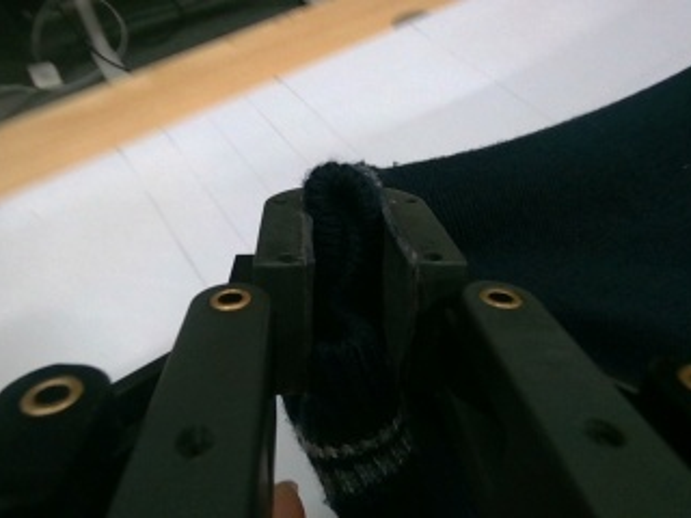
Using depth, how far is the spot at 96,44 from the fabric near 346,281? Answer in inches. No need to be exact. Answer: roughly 63 in
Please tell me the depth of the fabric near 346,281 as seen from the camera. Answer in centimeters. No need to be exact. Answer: Around 11 cm.
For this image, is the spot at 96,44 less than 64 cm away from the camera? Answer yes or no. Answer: No.
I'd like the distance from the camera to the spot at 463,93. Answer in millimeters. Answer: Maybe 327 mm.
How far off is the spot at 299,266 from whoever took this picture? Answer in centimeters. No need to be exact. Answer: 9 cm or so.
